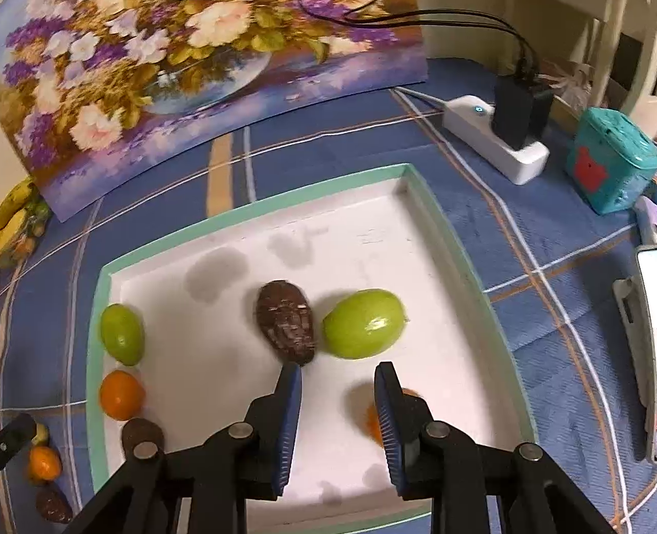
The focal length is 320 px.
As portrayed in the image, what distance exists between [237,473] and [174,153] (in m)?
0.408

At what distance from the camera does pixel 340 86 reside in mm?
356

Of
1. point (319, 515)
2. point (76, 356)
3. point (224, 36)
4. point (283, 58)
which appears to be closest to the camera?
point (319, 515)

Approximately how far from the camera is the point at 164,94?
30.6 cm

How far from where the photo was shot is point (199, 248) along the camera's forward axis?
0.849 feet

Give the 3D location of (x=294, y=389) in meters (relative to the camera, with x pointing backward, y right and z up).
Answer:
(-0.097, -0.011, -0.040)

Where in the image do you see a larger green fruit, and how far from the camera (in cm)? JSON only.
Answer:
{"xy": [363, 323], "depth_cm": 17.1}

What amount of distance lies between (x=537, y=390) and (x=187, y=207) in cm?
34.2

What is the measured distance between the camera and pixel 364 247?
0.778 ft

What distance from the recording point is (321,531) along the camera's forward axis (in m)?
0.128

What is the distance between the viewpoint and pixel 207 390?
198 mm

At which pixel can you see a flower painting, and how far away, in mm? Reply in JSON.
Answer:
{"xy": [192, 51], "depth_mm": 281}

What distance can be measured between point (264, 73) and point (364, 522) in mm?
433

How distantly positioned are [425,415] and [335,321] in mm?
100

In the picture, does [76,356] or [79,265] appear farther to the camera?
[79,265]

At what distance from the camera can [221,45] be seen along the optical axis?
11.25 inches

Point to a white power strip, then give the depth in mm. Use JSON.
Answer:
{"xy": [494, 143], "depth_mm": 253}

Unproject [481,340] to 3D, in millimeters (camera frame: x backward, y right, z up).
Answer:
(-181, 98, -46)

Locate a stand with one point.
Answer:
[630, 323]

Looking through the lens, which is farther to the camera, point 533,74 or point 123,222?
point 123,222

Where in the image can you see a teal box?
(612, 163)

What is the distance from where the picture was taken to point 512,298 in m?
0.198

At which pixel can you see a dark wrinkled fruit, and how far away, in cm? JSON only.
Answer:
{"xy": [142, 434], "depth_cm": 16.1}
